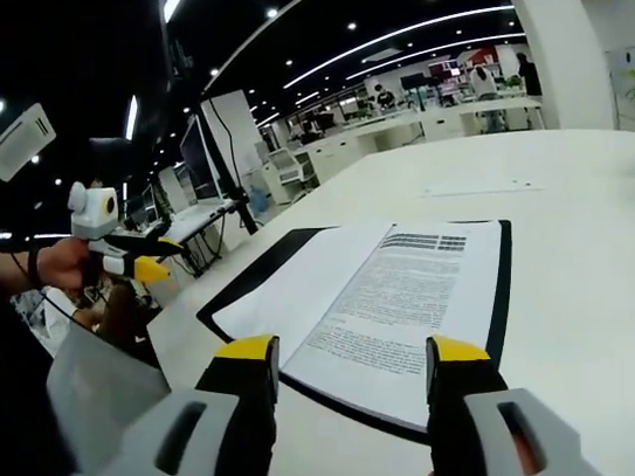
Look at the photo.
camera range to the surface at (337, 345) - 23.8 centimetres
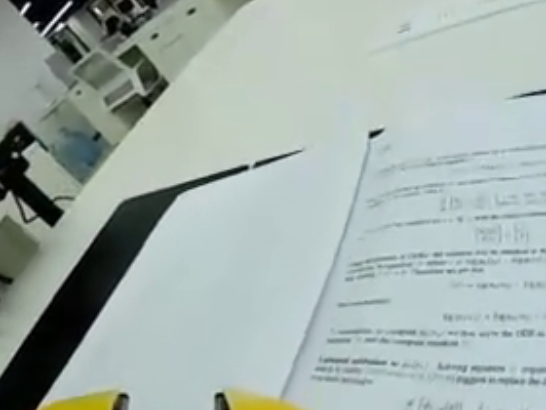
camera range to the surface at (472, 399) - 10.7 centimetres
